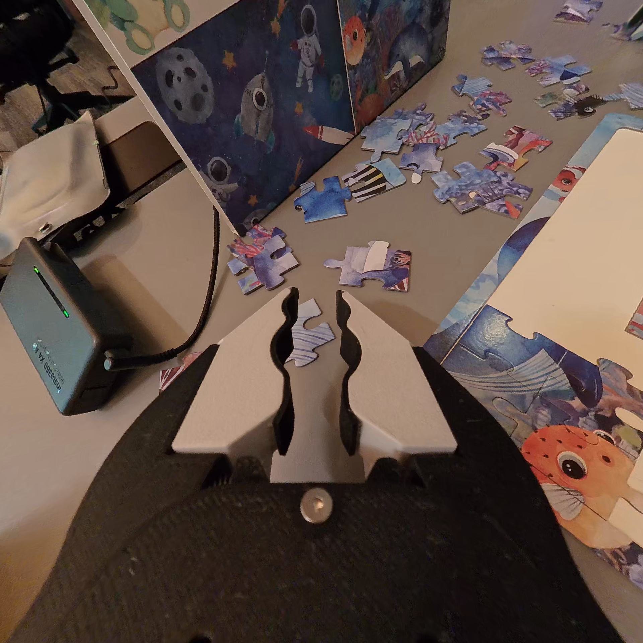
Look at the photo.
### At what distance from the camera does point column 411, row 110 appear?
26.1 centimetres

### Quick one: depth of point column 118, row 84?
186.8 centimetres

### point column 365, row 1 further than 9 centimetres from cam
yes

